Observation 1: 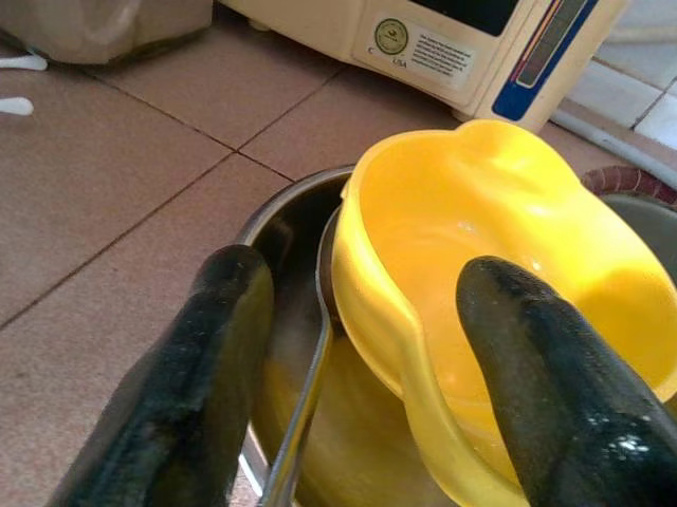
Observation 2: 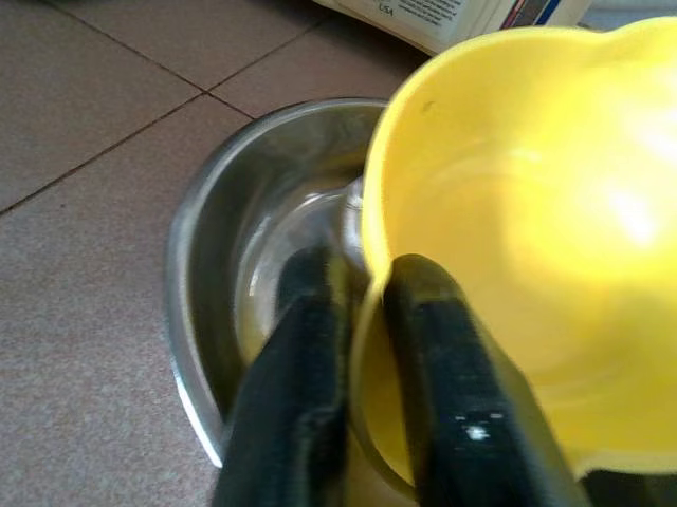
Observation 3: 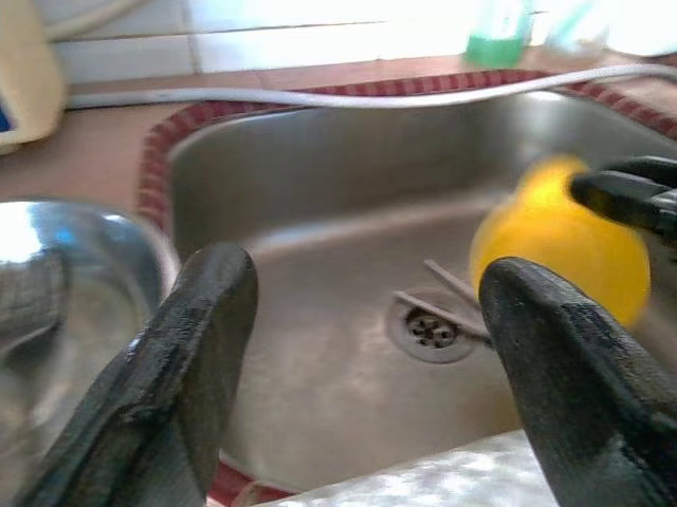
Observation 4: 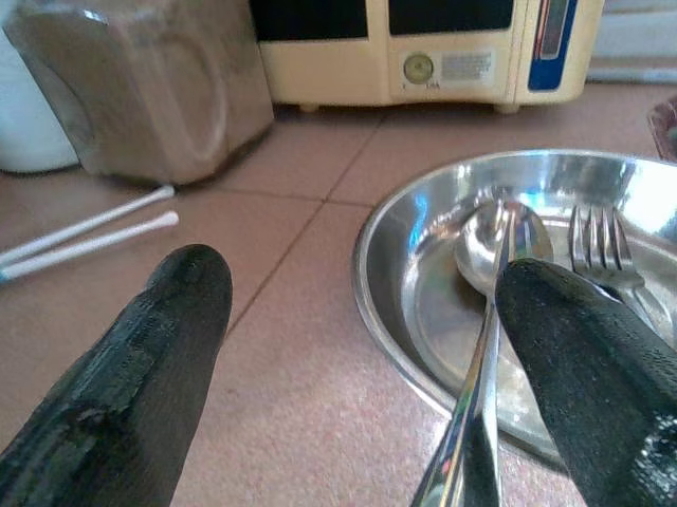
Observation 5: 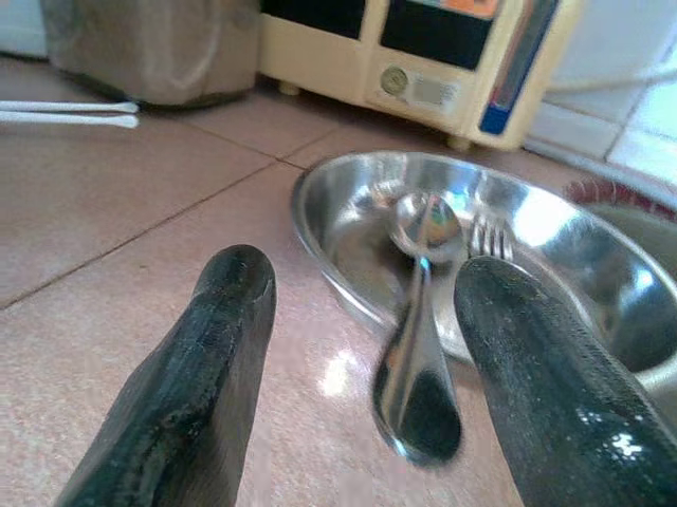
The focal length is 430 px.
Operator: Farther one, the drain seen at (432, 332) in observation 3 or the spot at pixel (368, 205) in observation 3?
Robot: The spot at pixel (368, 205) in observation 3.
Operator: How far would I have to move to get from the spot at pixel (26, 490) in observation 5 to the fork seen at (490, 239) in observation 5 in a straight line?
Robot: It comes to 8.3 inches.
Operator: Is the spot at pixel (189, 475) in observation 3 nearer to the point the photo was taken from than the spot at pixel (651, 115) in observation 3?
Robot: Yes.
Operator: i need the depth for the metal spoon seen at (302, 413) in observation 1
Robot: That's 4.4 inches.
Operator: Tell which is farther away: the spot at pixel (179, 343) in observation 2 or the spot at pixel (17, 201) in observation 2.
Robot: I think the spot at pixel (17, 201) in observation 2.
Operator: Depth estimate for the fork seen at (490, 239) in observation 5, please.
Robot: I'd say 9.1 inches.
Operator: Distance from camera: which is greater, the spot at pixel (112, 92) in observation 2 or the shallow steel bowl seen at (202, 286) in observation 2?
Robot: That would be the spot at pixel (112, 92) in observation 2.
